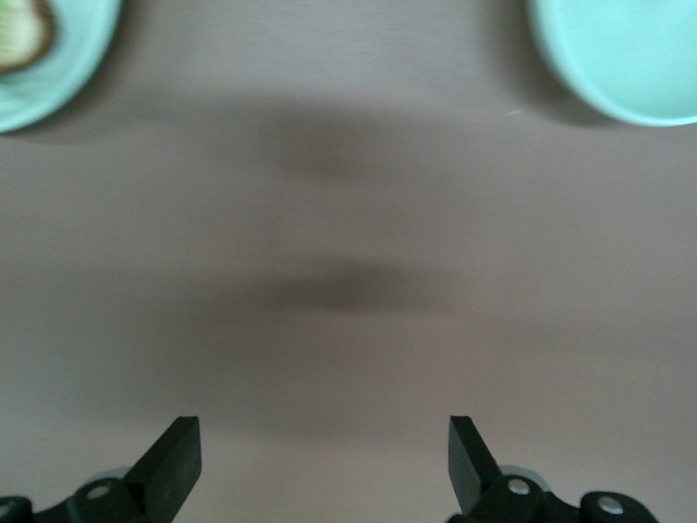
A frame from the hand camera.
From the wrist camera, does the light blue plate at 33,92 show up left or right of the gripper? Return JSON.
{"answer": "left"}
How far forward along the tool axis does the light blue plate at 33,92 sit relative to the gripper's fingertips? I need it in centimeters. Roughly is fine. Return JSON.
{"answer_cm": 7}
